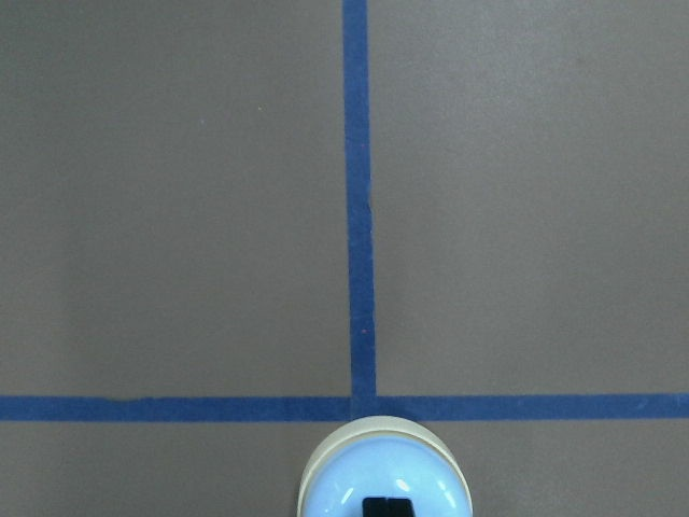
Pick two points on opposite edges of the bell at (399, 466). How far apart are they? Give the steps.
Actual size: about 5.5 cm
Edges: (306, 466), (458, 466)
Apparent size = 458 - 306 = 152 px
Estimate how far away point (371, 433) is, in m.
0.176
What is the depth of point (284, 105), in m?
0.198
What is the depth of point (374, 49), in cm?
19.8
